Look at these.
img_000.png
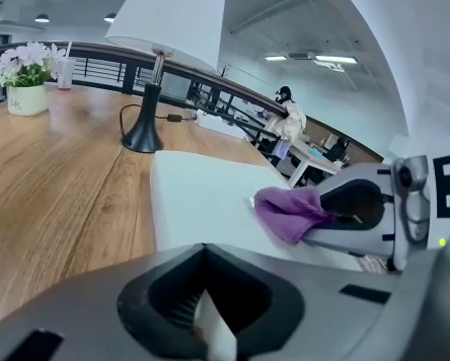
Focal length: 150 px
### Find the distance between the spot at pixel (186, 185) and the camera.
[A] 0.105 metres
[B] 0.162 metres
[B]

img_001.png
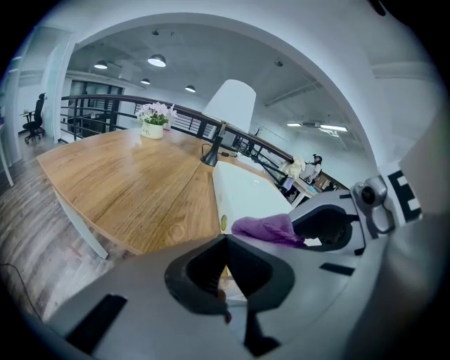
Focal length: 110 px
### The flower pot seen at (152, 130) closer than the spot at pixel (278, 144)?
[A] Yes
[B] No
[A]

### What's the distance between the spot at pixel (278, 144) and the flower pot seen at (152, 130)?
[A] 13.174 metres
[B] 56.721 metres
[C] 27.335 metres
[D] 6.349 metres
[D]

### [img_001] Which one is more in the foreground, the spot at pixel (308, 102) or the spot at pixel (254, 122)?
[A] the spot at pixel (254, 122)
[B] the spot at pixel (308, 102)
[B]

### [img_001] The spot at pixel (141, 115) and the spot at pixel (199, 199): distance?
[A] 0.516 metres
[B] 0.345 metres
[A]

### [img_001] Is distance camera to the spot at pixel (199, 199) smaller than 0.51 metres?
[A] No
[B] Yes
[B]

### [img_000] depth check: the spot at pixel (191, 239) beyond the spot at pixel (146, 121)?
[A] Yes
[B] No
[B]

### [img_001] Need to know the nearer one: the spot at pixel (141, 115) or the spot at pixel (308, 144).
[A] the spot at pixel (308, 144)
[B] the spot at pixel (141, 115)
[B]

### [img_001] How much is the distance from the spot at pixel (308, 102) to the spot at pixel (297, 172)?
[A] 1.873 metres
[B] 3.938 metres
[B]

